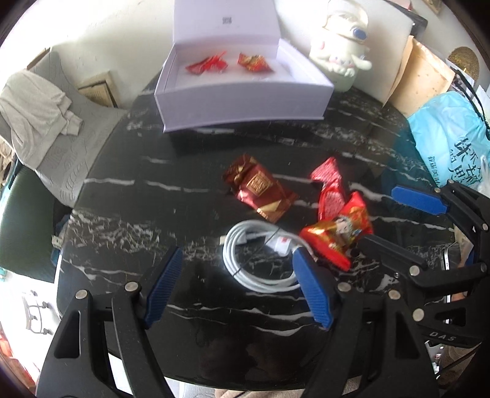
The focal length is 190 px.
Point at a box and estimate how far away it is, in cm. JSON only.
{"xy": [291, 83], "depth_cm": 18.6}
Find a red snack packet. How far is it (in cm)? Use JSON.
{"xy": [330, 238], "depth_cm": 13.8}
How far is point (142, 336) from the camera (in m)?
0.046
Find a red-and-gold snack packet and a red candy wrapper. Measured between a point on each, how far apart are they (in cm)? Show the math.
Red-and-gold snack packet: at (213, 64), depth ≈ 28.0 cm
Red candy wrapper: at (254, 185), depth ≈ 17.4 cm
Offset across the image ≈ 24.0 cm
Depth offset = 28.0 - 17.4 = 10.6 cm
Total distance = √(offset across the image² + depth offset²) = √(24.0² + 10.6²) = 26.2 cm
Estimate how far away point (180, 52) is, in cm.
28.9
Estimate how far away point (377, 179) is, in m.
0.198
